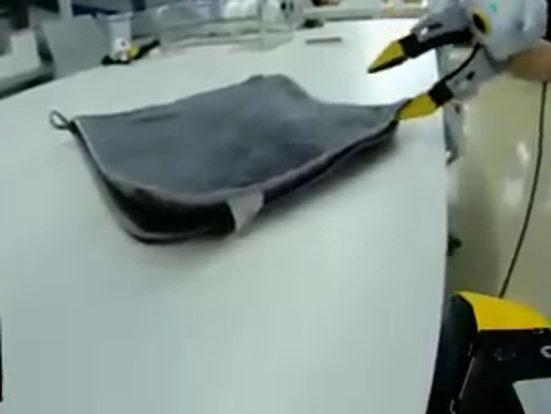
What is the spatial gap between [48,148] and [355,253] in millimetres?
463

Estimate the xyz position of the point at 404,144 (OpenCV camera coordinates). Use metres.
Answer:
(0.138, -0.061, 0.393)

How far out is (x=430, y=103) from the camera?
1.298ft

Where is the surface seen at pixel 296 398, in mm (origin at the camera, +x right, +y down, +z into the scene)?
(12, 88, 163)

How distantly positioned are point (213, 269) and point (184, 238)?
4.5cm

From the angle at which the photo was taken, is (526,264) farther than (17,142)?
Yes

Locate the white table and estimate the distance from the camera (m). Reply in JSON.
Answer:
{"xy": [180, 407], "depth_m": 0.160}

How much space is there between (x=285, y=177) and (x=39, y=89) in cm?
107.6

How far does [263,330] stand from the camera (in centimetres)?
20.2

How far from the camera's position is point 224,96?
1.846 feet

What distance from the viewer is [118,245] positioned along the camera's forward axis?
277mm

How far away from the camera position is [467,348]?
8.9 centimetres

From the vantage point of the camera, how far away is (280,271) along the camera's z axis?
24.4cm

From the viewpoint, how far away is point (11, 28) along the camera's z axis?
224.8cm

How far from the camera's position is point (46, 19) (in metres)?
2.47

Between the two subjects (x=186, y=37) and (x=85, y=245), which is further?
(x=186, y=37)

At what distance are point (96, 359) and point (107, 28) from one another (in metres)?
3.09

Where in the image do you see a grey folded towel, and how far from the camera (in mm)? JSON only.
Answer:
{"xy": [226, 151], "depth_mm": 392}

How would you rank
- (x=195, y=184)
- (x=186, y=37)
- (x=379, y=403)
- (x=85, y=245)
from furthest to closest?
(x=186, y=37), (x=195, y=184), (x=85, y=245), (x=379, y=403)
